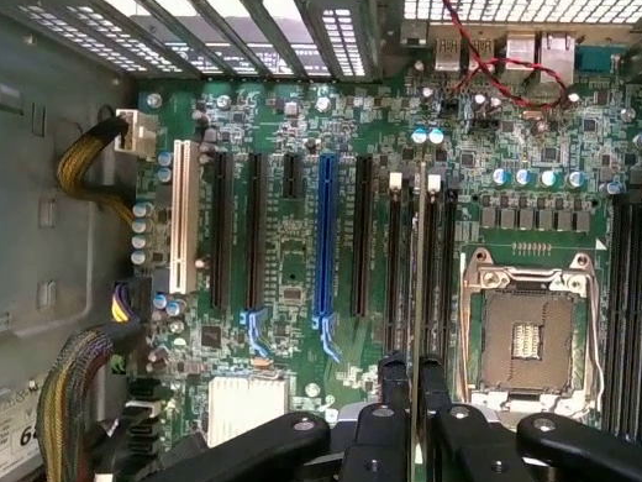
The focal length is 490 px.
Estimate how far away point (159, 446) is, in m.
0.288
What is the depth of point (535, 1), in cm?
21.0
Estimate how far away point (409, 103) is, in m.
0.275
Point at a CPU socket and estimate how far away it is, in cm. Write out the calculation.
Position in the image: (527, 336)
Edge pixels: (458, 337), (598, 337)
Size in pixels = 598 − 458 = 140 px
Actual size ≈ 7.7 cm
Depth = focal length × actual size / size in pixels = 490 × 7.7 / 140 = 26.9 cm
